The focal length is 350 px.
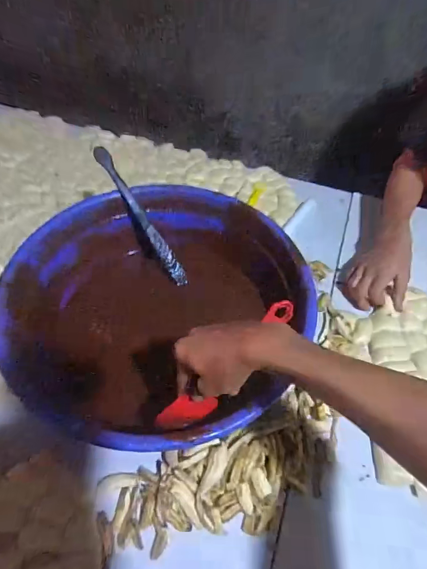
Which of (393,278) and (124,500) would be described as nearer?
(124,500)

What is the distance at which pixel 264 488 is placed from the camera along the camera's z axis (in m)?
0.454

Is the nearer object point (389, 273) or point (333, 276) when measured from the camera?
point (389, 273)

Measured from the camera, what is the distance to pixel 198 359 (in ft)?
1.020

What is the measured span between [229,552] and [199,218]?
487 mm

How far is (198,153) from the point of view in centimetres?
90.4

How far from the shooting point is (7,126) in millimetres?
941

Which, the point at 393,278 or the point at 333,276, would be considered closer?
the point at 393,278

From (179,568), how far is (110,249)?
459mm

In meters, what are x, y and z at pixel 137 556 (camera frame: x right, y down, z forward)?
(-0.090, 0.324, 0.419)

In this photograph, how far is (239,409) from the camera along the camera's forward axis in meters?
0.386

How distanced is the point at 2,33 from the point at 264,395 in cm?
113.6

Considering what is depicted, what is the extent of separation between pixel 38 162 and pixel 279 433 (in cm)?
79.0

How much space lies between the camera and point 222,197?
604 millimetres

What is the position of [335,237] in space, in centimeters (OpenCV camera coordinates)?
(26.4, -10.2, 76.1)

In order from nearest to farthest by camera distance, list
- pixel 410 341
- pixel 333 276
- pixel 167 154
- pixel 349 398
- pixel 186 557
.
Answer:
pixel 349 398
pixel 186 557
pixel 410 341
pixel 333 276
pixel 167 154

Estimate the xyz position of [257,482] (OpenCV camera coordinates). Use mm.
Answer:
(57, 257, 455)

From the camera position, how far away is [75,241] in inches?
22.42

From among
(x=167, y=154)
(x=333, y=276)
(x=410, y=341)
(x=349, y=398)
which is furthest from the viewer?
(x=167, y=154)

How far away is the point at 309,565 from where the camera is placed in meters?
0.427

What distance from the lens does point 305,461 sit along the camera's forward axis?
47.8 cm

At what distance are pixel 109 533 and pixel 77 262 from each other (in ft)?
1.246

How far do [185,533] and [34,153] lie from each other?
33.77 inches
